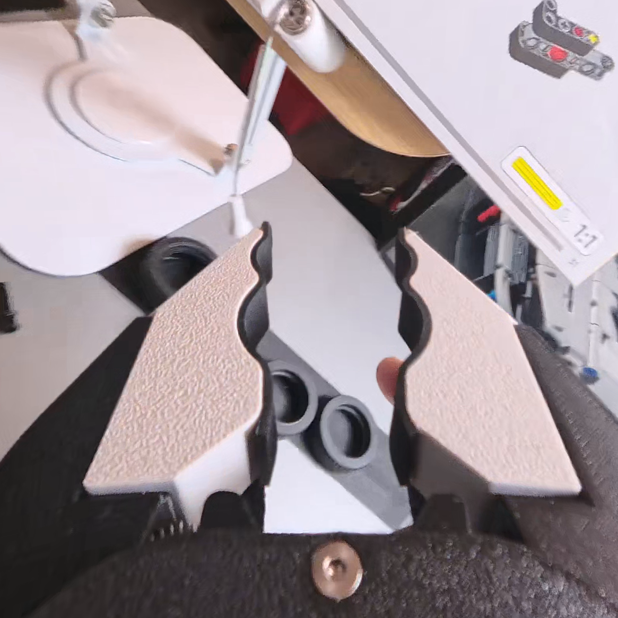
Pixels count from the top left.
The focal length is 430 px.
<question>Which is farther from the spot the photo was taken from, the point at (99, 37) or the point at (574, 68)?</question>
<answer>the point at (99, 37)</answer>
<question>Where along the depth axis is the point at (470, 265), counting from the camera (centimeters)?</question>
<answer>30.7 centimeters</answer>
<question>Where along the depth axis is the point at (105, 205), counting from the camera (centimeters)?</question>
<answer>25.0 centimeters</answer>
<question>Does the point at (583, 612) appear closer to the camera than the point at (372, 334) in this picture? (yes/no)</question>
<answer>yes</answer>
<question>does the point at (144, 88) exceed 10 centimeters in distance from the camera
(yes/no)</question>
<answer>yes</answer>
